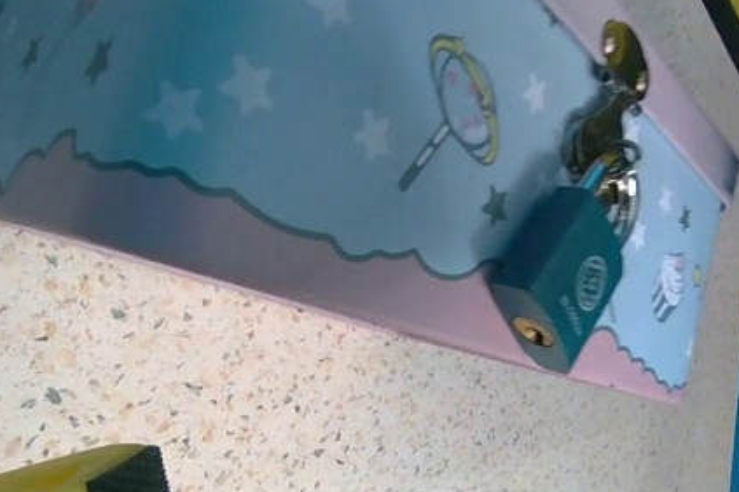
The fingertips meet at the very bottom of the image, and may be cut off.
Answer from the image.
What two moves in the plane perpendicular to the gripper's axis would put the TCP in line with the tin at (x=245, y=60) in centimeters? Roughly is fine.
3 to the left / 5 up

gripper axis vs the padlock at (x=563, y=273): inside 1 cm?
No

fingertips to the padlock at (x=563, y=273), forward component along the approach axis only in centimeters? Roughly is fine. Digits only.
4

